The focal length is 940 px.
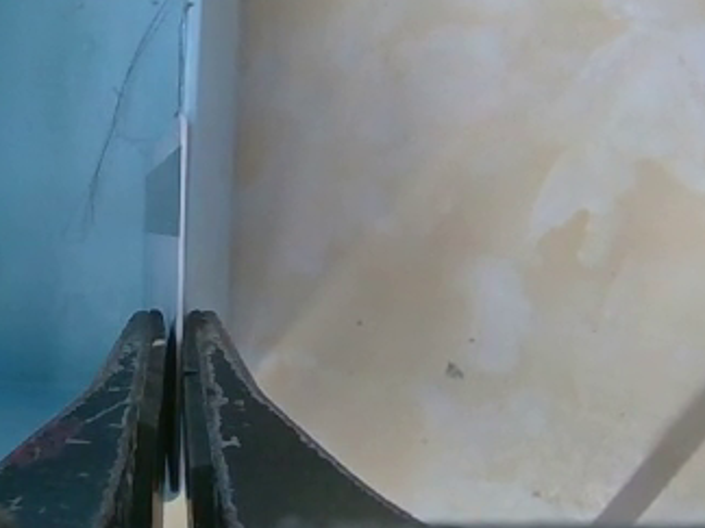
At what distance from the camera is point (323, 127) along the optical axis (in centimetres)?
22.0

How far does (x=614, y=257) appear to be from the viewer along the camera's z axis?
0.222m

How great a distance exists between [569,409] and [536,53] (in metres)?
0.081

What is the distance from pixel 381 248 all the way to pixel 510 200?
3.1cm

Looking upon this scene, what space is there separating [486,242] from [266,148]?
0.055 meters

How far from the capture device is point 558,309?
0.730 ft

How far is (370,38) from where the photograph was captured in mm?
219

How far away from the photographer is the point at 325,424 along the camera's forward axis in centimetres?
22.4

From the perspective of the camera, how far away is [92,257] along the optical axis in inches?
8.38

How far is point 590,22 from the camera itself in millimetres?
219

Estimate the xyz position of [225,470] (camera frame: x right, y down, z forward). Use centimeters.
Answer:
(-1.2, 1.8, 8.5)

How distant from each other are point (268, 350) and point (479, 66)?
0.268 ft

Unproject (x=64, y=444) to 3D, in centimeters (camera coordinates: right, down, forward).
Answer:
(-2.8, 1.8, 9.0)

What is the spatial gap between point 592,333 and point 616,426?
2.1 centimetres

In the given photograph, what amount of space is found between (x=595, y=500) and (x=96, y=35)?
15.5 cm

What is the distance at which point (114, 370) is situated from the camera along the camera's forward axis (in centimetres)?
11.3

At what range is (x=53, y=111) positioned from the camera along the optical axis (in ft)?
0.691

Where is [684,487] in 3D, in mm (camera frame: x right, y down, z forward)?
(72, 49, 225)
